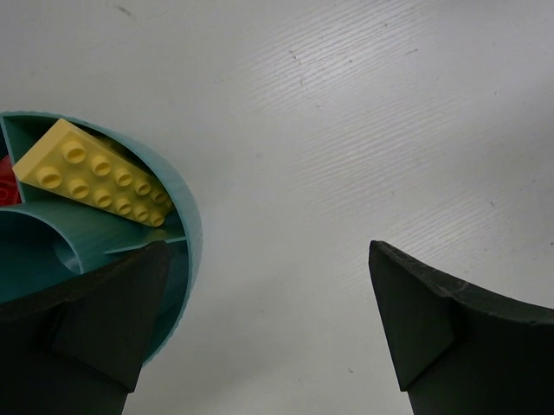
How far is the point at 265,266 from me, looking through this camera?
roughly 27.7 cm
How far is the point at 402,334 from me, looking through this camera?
roughly 11.0 cm
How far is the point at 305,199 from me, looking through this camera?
roughly 27.5 cm
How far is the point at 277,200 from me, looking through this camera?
roughly 27.2 cm
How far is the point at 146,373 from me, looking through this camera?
roughly 27.7 cm
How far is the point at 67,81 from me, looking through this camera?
roughly 24.3 cm
